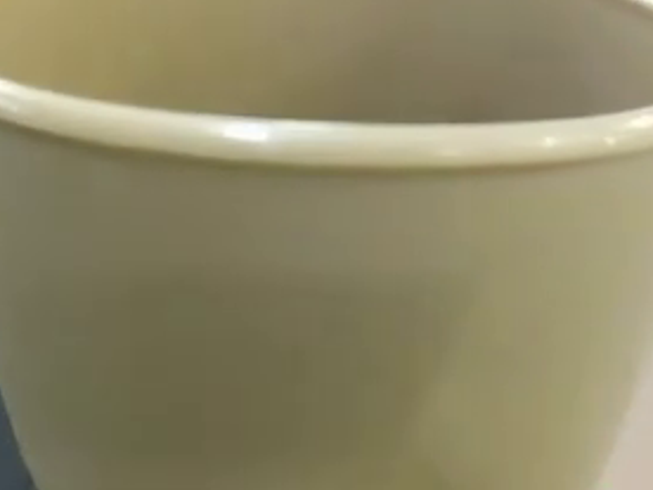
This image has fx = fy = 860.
Check if the spot at pixel (256, 387) is closer to camera than the spot at pixel (559, 98). Yes.
what is distance of the spot at pixel (486, 448) to the camera
Round it. Don't use digits. Seven centimetres.
Give me the range from the camera to the spot at pixel (254, 391). Round it. Don't use digits. Six centimetres.
What's the depth of the spot at pixel (138, 446) in this frame? Round it. Don't use digits. Seven centimetres.
Guess how far the spot at pixel (644, 228) is from the lens. Round it. Don't use digits. Six centimetres.
Tell me how far it is between the spot at pixel (644, 228) and the spot at pixel (486, 448). Round it. Don't use digits. Two centimetres.
distance camera the spot at pixel (344, 415)
Round it. Don't use digits. Six centimetres.
